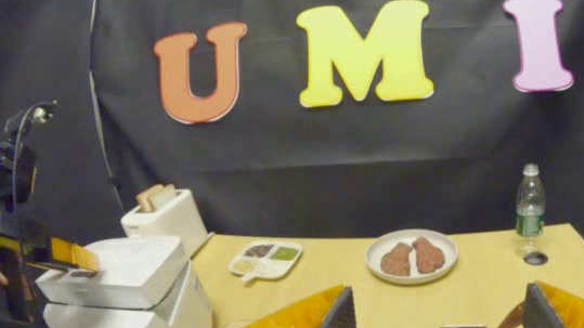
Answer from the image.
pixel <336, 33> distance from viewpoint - 861 millimetres
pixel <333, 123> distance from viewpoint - 903 millimetres
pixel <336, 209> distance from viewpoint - 939 millimetres
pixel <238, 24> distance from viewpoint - 928 millimetres
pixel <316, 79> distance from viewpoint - 899 millimetres
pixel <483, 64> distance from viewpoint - 746 millimetres
